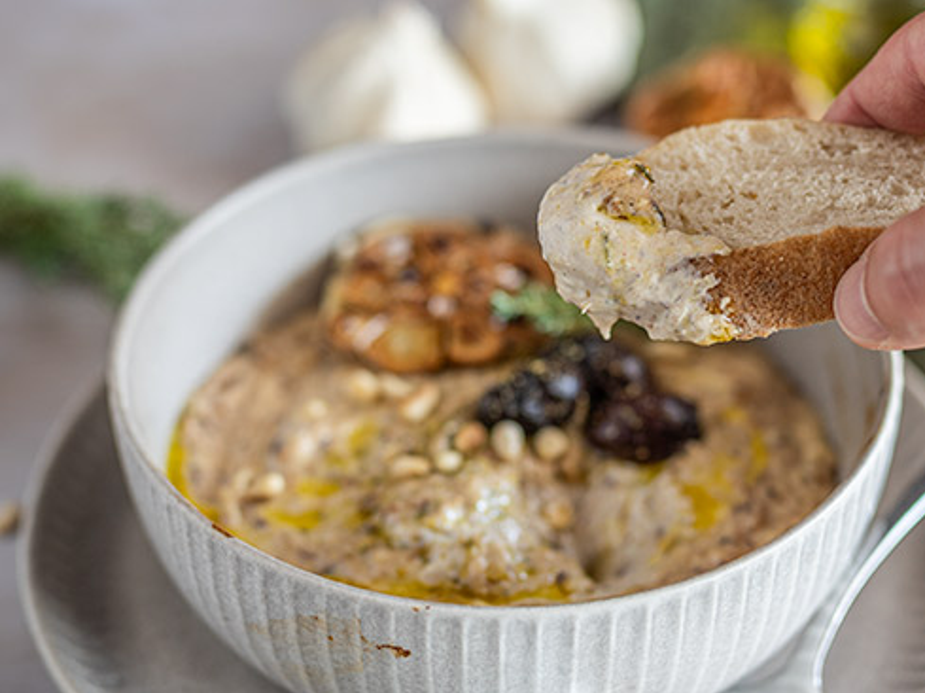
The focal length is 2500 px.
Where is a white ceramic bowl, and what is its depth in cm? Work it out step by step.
Location: (456, 640)
Edges: (127, 305), (774, 652)
Size in pixels = sqrt((774 - 127)**2 + (652 - 305)**2) = 734 px
Physical size ~ 14.1 cm
Depth = focal length * physical size / size in pixels = 2500 * 14.1 / 734 = 48.0 cm
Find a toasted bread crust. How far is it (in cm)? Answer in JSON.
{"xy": [734, 216], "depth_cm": 49.0}
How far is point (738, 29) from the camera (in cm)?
74.9
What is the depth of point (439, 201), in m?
0.602
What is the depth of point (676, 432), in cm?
52.9
